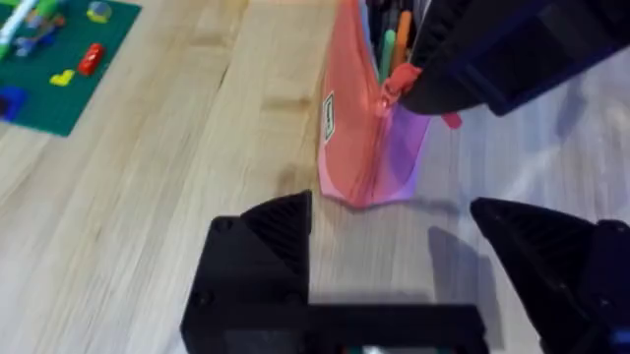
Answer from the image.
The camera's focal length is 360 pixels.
- For this image, is the camera closer to the green mat seen at x=59, y=59 or not, when compared with the spot at pixel x=418, y=118? Answer in JSON.
- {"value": false}
- Now find how far the green mat seen at x=59, y=59 is from the spot at pixel x=459, y=185. (in centimeters) Answer in JSON.
- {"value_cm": 40.0}
- Tell me the distance from the viewpoint to the spot at pixel x=123, y=322. (in centimeters) Answer in JSON.
- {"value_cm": 26.6}
- Can you measure the spot at pixel x=418, y=118 to the spot at pixel x=239, y=23, in centimeters? Answer in JSON.
- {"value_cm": 22.9}
- I'm wondering how far the spot at pixel x=403, y=147 is from the spot at pixel x=123, y=322. (in centimeters) Answer in JSON.
- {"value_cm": 24.2}
- Is it the spot at pixel x=605, y=240 or the spot at pixel x=403, y=147 that's farther from the camera? Answer in JSON.
- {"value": "spot at pixel x=403, y=147"}
